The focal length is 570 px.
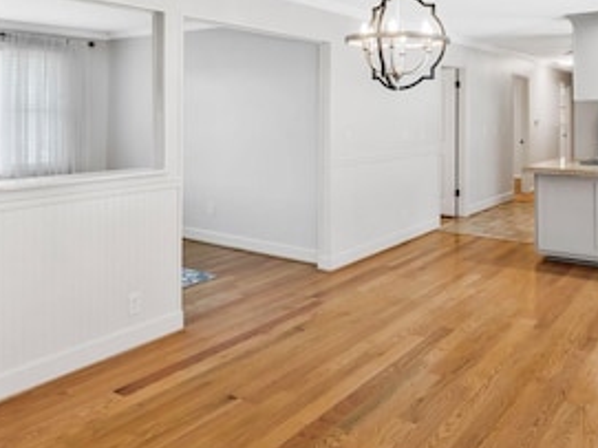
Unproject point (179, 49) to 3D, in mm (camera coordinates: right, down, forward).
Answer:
(-816, -1226, 3884)

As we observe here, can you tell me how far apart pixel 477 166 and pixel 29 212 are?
20.8 feet

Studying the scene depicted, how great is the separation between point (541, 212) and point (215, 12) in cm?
369

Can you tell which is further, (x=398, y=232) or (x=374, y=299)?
(x=398, y=232)

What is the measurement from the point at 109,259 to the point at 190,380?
919 mm

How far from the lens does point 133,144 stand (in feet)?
24.3

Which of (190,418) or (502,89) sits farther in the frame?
(502,89)

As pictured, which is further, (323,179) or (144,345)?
(323,179)

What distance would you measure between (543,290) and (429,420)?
7.87 ft

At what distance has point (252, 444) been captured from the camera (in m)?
2.82

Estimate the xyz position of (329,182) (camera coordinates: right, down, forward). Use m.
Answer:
(0.31, -0.43, 5.39)

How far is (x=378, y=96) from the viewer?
5.91 metres

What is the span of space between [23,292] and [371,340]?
2.11 m

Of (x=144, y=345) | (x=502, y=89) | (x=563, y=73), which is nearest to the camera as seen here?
(x=144, y=345)

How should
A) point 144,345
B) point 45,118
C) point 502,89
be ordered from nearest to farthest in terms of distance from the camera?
point 144,345
point 45,118
point 502,89

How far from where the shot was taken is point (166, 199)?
402 centimetres

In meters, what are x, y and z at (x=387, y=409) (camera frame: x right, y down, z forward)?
(0.46, 0.91, 3.07)

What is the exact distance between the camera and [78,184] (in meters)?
3.51

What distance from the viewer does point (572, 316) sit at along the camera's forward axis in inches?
166

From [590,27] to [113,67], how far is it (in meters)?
5.82

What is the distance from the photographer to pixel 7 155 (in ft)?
22.4

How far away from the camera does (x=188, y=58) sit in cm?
666

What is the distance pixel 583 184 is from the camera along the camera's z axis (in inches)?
208
